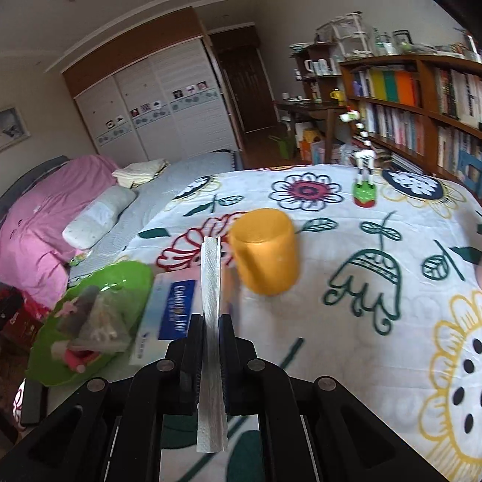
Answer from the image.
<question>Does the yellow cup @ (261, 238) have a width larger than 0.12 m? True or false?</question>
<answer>False</answer>
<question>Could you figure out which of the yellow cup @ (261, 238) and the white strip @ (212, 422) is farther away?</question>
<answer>The yellow cup</answer>
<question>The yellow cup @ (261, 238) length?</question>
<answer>0.10 m</answer>
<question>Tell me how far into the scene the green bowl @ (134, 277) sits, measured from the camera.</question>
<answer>0.33 m</answer>
